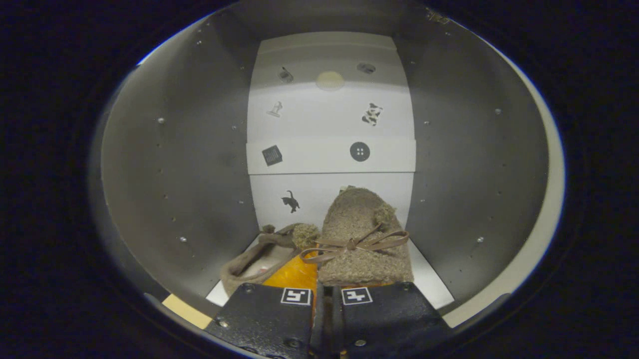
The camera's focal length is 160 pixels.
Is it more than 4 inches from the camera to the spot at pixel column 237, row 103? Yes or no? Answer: Yes
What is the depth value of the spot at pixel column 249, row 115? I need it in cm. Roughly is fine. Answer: Its depth is about 27 centimeters.
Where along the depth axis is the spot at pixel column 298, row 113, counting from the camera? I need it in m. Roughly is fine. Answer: Its depth is about 0.27 meters.
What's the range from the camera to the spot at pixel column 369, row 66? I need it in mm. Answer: 231 millimeters from the camera.
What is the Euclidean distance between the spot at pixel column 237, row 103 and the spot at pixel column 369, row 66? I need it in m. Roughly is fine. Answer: My estimate is 0.27 meters.
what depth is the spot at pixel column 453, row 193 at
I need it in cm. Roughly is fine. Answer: 17 centimeters from the camera.
